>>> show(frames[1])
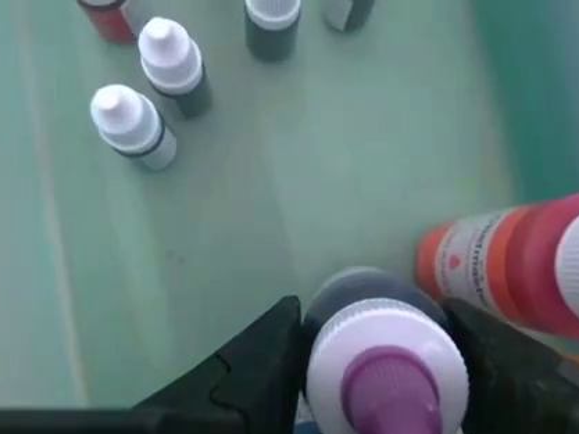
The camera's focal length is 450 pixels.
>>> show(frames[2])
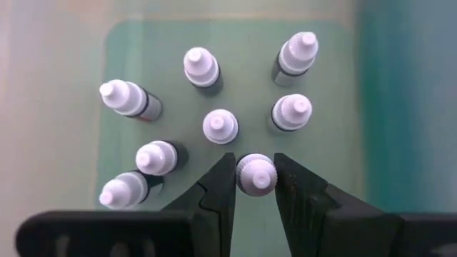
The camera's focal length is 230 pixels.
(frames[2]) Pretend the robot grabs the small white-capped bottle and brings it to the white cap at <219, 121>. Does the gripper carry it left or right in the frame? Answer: Right.
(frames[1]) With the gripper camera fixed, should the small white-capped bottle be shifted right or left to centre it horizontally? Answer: Right.
